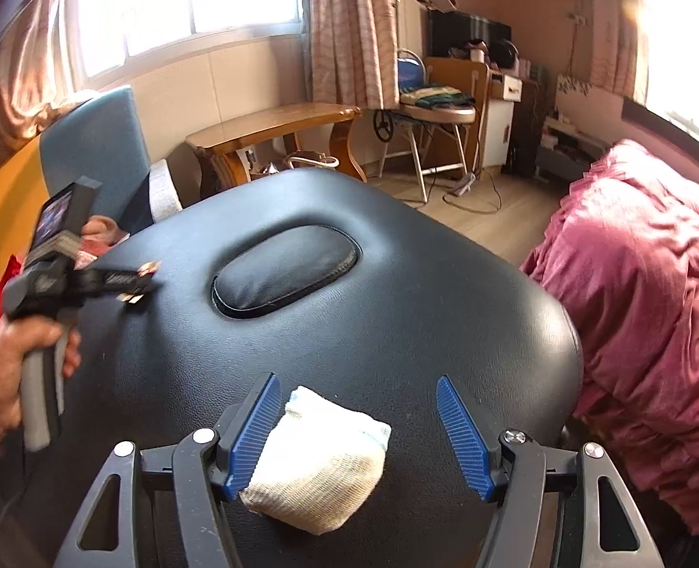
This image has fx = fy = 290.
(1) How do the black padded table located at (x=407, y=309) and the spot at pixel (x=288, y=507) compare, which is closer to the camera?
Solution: spot at pixel (x=288, y=507)
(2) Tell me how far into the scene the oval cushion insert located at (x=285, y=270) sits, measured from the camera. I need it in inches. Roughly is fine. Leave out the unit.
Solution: 12
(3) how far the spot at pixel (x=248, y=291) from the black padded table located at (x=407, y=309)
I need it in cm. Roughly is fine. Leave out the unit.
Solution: 15
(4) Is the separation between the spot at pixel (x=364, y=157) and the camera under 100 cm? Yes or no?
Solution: no
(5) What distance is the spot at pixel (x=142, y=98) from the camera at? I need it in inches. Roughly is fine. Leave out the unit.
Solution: 31
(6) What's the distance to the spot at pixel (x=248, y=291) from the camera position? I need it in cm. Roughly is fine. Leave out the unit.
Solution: 28
